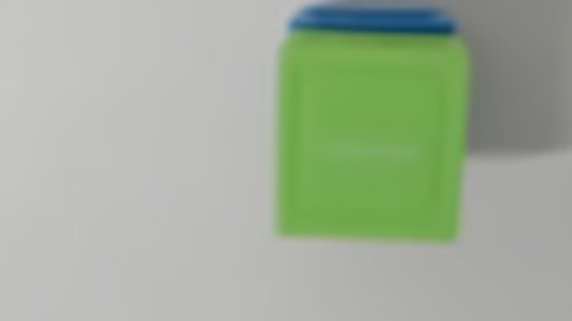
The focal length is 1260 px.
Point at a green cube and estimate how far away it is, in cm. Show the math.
Pixel: (371, 103)
Edges: (279, 132), (465, 139)
Size in the image = sqrt((465 - 279)**2 + (139 - 132)**2) = 186 px
Physical size ~ 5.3 cm
Distance = focal length * physical size / size in the image = 1260 * 5.3 / 186 = 35.9 cm
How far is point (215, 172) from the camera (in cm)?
46.1
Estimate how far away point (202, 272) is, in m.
0.47
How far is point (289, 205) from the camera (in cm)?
36.0
